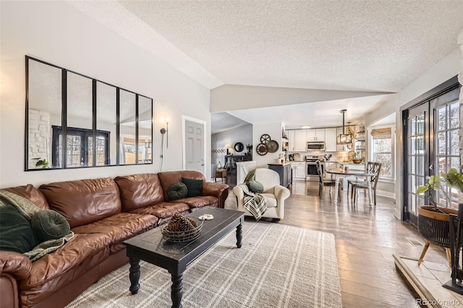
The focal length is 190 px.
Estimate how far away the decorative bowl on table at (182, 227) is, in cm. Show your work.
Opposite edges: (160, 226), (202, 226)
Real span ≈ 34.7 cm
Span in pixels = 202 - 160 = 42 px
Depth = focal length × real span / span in pixels = 190 × 34.7 / 42 = 157.0 cm
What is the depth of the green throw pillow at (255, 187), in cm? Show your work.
Opposite edges: (246, 182), (263, 190)
Real span ≈ 36.7 cm
Span in pixels = √((263 - 246)² + (190 - 182)²) = 19 px
Depth = focal length × real span / span in pixels = 190 × 36.7 / 19 = 367.0 cm
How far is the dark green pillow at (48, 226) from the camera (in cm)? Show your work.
Opposite edges: (31, 226), (70, 226)
Real span ≈ 32.2 cm
Span in pixels = 70 - 31 = 39 px
Depth = focal length × real span / span in pixels = 190 × 32.2 / 39 = 156.9 cm
